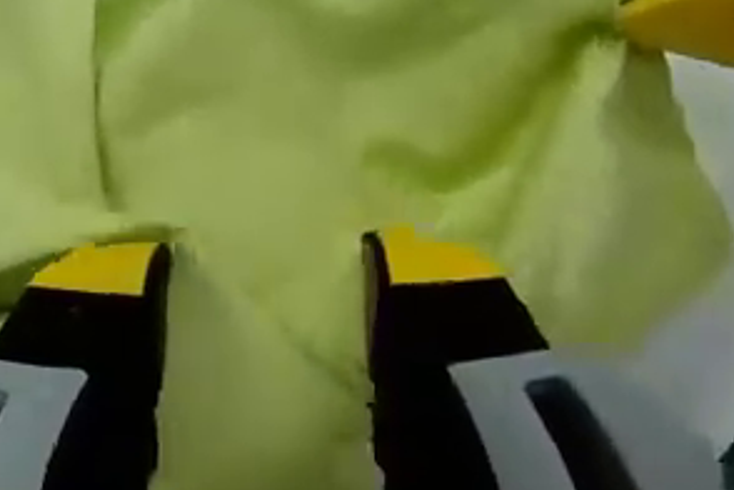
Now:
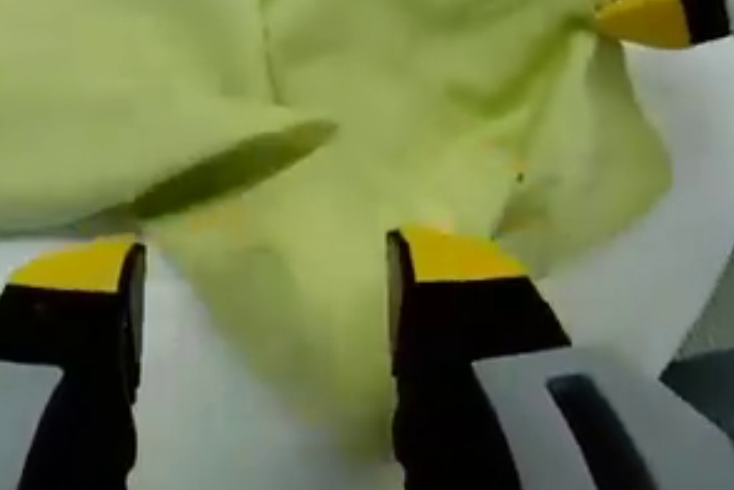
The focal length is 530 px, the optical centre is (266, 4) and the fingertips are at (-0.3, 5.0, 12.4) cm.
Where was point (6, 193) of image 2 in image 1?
out of view
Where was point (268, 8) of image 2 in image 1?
[109, 48]
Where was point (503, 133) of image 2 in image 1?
[469, 210]
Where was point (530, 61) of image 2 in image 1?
[510, 97]
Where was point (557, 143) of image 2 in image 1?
[557, 215]
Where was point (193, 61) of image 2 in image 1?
[15, 132]
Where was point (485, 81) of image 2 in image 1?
[434, 136]
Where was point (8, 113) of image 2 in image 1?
out of view
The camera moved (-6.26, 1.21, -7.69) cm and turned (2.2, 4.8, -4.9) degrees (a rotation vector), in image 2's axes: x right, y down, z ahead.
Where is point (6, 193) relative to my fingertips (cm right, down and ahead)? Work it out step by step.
Same point in image 1: out of view, so can't triangulate
Estimated depth ≈ 17.3 cm
Right of the camera ≈ -9.8 cm
Down from the camera ≈ 7.1 cm
Offset = (right, down, depth) − fingertips = (-9.8, 7.1, 17.3) − (-0.3, 5.0, 12.4) = (-9.5, 2.1, 4.9) cm
Between the fingers? no
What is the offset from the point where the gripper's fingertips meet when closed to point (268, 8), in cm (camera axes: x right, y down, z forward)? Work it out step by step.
Same point in image 1: (109, 48)
Lens distortion: small
Corrected for the turn = (109, 48) rotated by (-2.2, -4.8, 4.9) degrees = (55, 54)
Parallax in x = 55 − 268 = -213 px
Pixels from centre = 55 − 266 = -211 px
Depth = (focal length × move right − pixels from centre × move ahead) / parallax = (530 × (-6.26) − (-211) × (-7.69)) / (-213) = (-3317.8 − 1622.59) / (-213) = -4940.39 / (-213) = 23.2 cm
Right of the camera = (x − centre x) × depth / focal length = (268 − 266) × 23.2 / 530 = 0.1 cm
Down from the camera = (y − centre y) × depth / focal length = (8 − 4) × 23.2 / 530 = 0.2 cm
Offset = (right, down, depth) − fingertips = (0.1, 0.2, 23.2) − (-0.3, 5.0, 12.4) = (0.4, -4.8, 10.8) cm
Between the fingers? no
